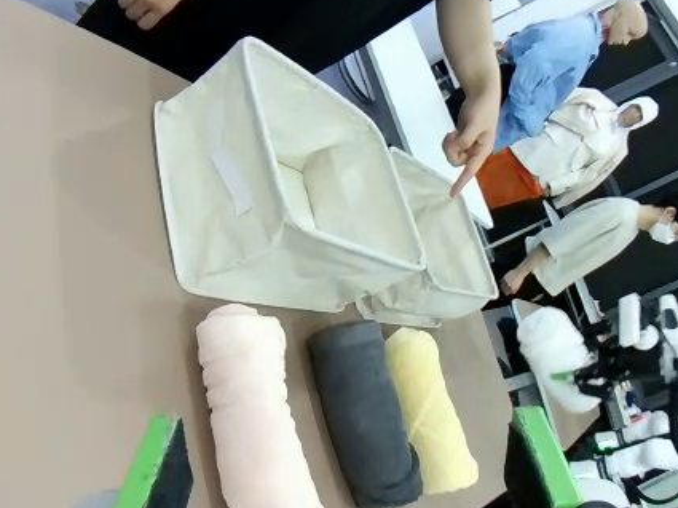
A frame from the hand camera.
Input: When you look at this photo, can you tell me which of the two, the spot at 126,452 or the spot at 552,0, is positioned farther away from the camera that took it?
Output: the spot at 552,0
Input: Find the depth of the spot at 348,504.
Output: 58.2cm
Input: i need the depth for the spot at 426,72
Output: 193.4cm
Input: Tell me the distance from the camera to the spot at 332,184.
Output: 76.0cm
Input: How far back from the lens is the spot at 337,438?
Output: 58.8cm
Input: How far back from the lens is the spot at 51,90?
Output: 46.5cm
Input: Estimate how far the spot at 552,0 lies from the spot at 337,438 in the physical scene.
Output: 423.4cm
